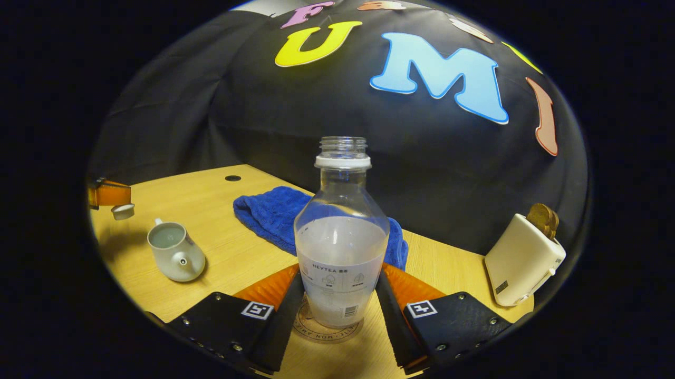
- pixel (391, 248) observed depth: 22.6 centimetres
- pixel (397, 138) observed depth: 34.4 centimetres
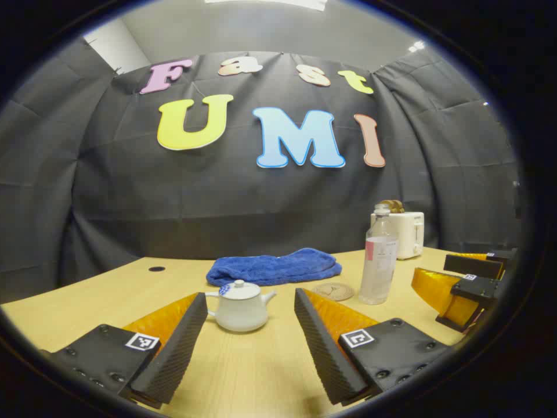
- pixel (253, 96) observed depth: 71.2 centimetres
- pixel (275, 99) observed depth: 72.8 centimetres
